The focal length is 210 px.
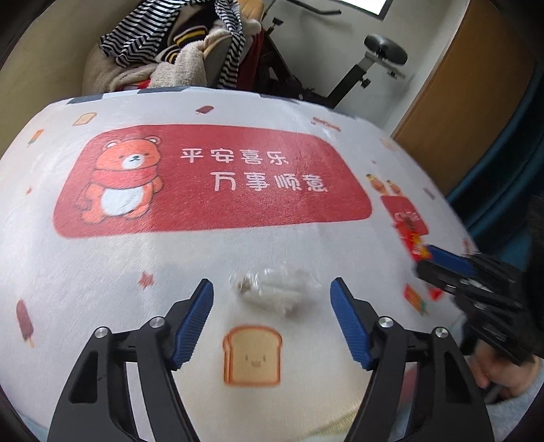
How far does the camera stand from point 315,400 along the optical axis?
0.362 ft

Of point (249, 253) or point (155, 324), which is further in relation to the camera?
point (249, 253)

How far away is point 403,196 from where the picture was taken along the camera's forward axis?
0.310 meters

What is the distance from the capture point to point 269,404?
0.103 metres

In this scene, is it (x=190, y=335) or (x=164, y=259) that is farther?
(x=164, y=259)

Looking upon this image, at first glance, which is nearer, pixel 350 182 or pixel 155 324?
pixel 155 324

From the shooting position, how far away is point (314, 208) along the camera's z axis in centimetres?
22.0

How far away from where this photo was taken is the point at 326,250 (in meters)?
0.192

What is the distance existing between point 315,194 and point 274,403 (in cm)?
21.0

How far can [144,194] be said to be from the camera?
0.559ft

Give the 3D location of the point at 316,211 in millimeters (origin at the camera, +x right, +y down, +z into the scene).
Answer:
(48, -16, 220)

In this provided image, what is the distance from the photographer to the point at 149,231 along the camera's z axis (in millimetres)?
152

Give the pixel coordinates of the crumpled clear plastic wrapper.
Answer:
(275, 292)

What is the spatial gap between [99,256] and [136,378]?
0.097 meters

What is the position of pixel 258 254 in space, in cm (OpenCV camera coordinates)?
(-1.0, 2.3, 17.0)

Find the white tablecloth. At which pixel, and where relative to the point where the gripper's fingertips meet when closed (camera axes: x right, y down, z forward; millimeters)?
(102, 272), offset (-129, 1, -11)

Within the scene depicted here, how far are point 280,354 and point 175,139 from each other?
258 millimetres

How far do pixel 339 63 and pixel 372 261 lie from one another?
117.1 cm

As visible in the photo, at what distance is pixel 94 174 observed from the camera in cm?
16.3
